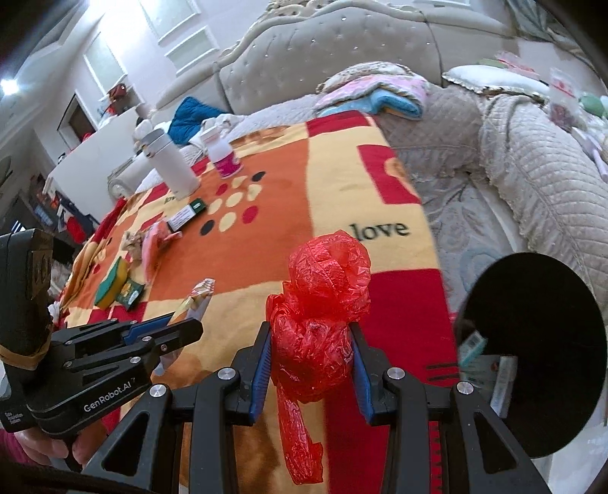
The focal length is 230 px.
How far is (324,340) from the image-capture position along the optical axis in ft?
0.318

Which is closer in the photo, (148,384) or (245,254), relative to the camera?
(148,384)

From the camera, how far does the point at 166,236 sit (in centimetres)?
32.5

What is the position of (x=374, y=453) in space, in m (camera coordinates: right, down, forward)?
(0.043, 0.114, 0.109)

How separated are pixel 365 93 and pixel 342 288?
954mm

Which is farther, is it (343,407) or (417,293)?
(417,293)

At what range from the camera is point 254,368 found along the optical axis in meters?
0.082

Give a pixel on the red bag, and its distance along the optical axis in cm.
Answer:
(323, 296), 10.4 cm

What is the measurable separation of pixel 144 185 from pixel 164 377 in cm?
161.6

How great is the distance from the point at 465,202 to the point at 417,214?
0.853 metres

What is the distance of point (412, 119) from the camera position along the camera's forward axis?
0.735m

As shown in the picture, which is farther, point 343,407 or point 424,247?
point 424,247

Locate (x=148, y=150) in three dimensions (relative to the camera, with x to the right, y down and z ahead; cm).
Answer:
(-30.8, -23.4, 33.8)

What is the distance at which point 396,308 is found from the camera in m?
0.167

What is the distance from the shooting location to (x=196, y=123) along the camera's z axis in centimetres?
137.7

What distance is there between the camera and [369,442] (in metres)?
0.114

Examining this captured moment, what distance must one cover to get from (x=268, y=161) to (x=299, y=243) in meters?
0.244

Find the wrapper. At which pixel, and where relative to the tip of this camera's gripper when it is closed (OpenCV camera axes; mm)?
[200,295], offset (-84, -17, 40)

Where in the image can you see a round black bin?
(532, 304)

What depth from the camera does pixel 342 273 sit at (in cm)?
10.6
